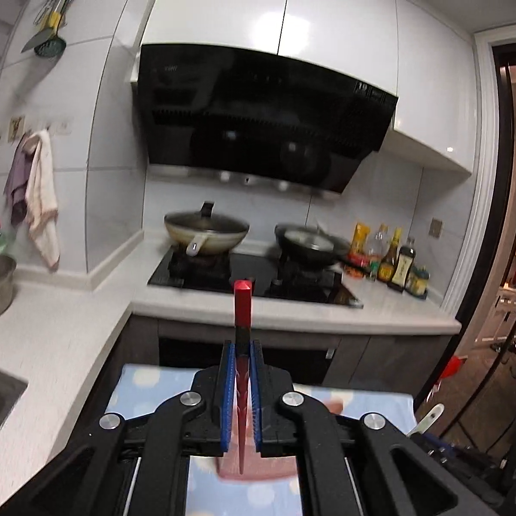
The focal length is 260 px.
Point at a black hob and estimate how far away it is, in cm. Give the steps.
Position in the image: (297, 281)
Edge pixels: (159, 263), (342, 283)
Size in pixels = √((342 − 159)² + (283 − 263)²) = 184 px
True size ≈ 71.1 cm
Distance = focal length × true size / size in pixels = 260 × 71.1 / 184 = 100.5 cm
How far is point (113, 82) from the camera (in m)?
0.535
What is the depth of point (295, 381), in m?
0.892
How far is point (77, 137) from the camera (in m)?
0.523
